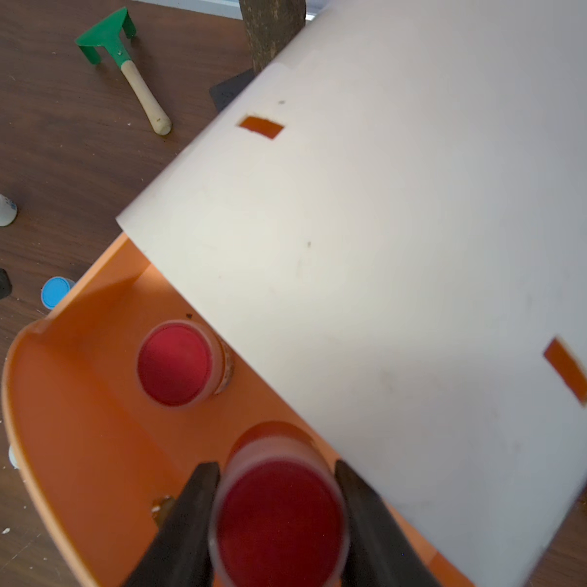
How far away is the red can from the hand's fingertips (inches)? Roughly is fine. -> 1 inch
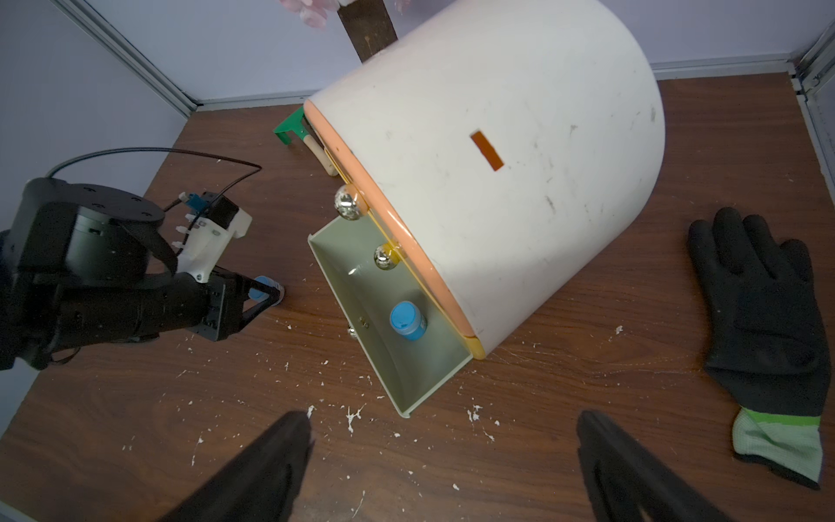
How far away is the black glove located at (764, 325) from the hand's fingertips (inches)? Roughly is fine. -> 15 inches
